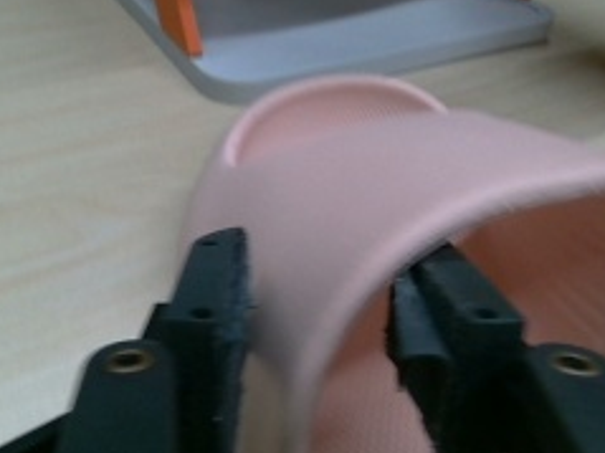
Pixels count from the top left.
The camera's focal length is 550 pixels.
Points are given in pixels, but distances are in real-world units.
Between the spot at column 150, row 168 and the spot at column 97, row 135, the distance is 3.3 centimetres.
The straight-line distance between the spot at column 279, row 11 and the spot at column 583, row 393 is 30.2 centimetres.
From the viewpoint, the spot at column 279, row 11 is farther than the spot at column 21, row 403 by approximately 18.8 centimetres.
The range from the camera to the spot at column 583, row 393 is 6.3 centimetres.
